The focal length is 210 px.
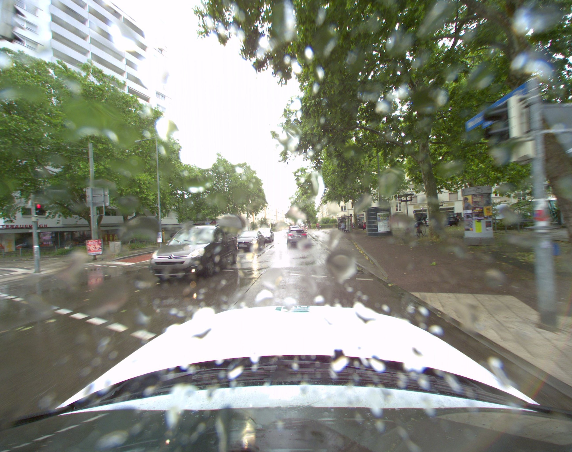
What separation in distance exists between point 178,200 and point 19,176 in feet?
77.4

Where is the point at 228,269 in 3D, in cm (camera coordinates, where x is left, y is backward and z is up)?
(227, -787, -164)

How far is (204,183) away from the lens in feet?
140

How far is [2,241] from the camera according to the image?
2942 centimetres

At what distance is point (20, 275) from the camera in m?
9.29

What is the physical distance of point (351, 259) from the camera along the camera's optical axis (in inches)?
363

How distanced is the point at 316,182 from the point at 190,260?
83.2 feet

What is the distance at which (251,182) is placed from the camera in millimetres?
44706

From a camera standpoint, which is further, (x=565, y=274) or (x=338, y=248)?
(x=338, y=248)

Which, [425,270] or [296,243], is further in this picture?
[296,243]

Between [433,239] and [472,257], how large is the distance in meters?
5.99

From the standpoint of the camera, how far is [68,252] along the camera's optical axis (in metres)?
21.5

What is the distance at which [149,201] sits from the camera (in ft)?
72.7

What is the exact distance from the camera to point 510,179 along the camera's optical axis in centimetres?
1607

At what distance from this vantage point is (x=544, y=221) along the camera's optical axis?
9.39 feet

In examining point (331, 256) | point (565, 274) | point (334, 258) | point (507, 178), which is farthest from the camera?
point (507, 178)

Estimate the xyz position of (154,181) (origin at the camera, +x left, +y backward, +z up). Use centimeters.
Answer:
(1539, -2427, 483)

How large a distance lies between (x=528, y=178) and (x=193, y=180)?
126 feet

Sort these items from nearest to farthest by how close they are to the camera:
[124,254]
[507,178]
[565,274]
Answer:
[565,274] < [124,254] < [507,178]

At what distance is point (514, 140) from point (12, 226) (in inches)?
1861

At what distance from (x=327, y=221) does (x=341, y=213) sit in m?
5.41

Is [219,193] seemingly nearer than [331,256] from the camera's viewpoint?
No

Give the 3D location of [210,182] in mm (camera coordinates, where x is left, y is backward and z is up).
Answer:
(19373, -52007, 10041)
